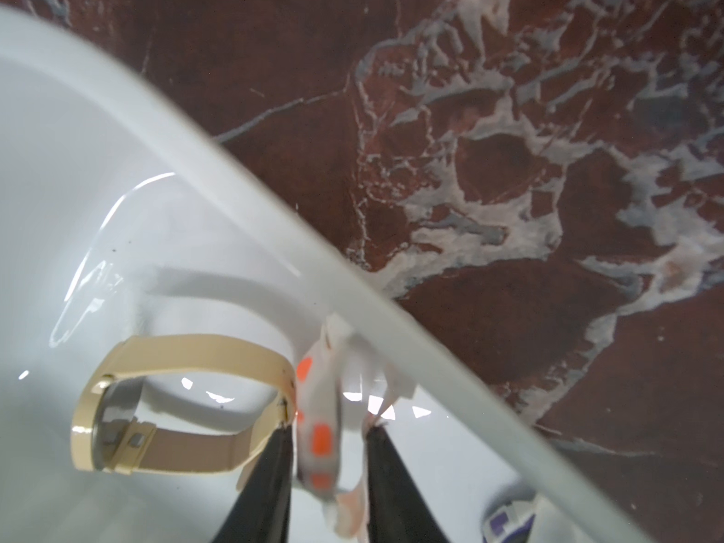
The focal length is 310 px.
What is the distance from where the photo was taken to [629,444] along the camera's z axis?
12.9 centimetres

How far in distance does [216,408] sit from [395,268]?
86 mm

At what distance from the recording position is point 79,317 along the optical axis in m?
0.106

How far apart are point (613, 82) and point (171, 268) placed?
150mm

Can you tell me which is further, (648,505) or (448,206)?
(648,505)

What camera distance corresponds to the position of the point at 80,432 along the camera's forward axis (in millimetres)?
81

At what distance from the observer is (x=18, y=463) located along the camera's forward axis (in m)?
0.103

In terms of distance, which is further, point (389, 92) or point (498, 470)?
point (498, 470)

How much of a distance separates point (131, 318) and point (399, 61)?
125 mm

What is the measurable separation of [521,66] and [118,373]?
0.147 metres

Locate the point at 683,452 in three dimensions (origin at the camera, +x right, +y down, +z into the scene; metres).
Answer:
(0.117, 0.062, 0.130)

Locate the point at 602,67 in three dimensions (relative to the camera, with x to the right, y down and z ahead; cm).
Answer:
(7.0, -5.6, 9.9)

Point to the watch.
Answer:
(318, 439)

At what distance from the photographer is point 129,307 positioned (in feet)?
0.350

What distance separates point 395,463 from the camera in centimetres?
7.9

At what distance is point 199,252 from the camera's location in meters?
0.102

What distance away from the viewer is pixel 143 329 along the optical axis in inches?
4.30

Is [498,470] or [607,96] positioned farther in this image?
[498,470]
